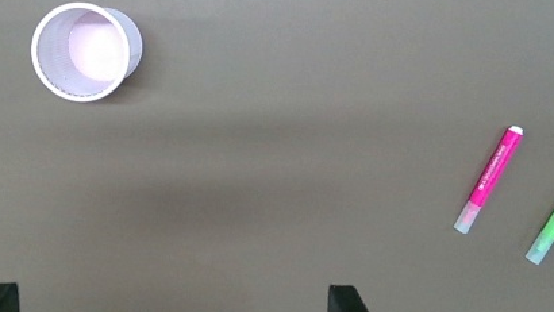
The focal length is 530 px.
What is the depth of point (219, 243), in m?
0.605
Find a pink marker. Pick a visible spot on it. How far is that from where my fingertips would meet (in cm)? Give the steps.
Where the fingertips would meet: pixel (175, 297), depth ≈ 16.4 cm
Pink marker: pixel (511, 137), depth ≈ 56.6 cm
Ahead = object depth - fingertip depth = 56.6 - 16.4 = 40.2 cm
Right of the fingertips ≈ 34.0 cm
Down from the fingertips ≈ -2.1 cm
Total distance = √(ahead² + right² + down²) = √(40.2² + 34.0² + (-2.1)²) = 52.7 cm
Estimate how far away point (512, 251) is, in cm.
59.7
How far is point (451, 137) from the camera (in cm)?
57.7
